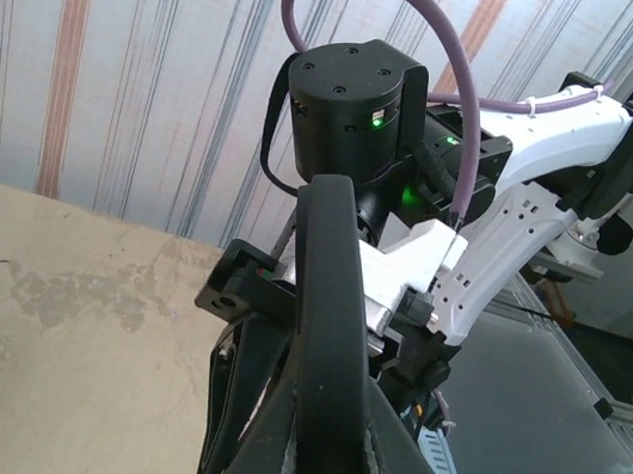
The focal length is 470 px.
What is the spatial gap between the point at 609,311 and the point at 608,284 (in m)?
0.227

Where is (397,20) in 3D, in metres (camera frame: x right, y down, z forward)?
(0.116, -0.309, 0.663)

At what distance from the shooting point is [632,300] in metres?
2.851

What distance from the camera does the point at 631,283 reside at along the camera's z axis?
2.777 meters

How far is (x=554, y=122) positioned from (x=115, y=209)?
66.5 cm

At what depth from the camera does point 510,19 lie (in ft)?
2.225

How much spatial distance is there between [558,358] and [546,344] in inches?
1.54

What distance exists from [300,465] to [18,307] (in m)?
0.539

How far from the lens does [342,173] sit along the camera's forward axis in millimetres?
243

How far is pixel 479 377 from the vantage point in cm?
75.4

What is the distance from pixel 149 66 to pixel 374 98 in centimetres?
54.7

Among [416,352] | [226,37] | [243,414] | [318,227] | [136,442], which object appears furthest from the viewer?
[226,37]

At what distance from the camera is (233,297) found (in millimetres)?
214

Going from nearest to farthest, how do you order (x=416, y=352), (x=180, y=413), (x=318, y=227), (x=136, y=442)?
(x=318, y=227) < (x=136, y=442) < (x=180, y=413) < (x=416, y=352)

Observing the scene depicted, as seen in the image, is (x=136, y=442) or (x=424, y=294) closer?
(x=424, y=294)

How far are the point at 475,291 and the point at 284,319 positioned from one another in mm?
339

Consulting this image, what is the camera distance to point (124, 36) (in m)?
0.636

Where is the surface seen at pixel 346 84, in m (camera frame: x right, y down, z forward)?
(0.015, -0.073, 0.222)

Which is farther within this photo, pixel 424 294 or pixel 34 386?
pixel 34 386

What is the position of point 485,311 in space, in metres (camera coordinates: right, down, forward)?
(0.347, 0.152, 0.951)

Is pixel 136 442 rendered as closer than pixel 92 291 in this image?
Yes

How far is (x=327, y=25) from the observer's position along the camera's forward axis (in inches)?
25.89

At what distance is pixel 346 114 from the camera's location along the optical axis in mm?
218
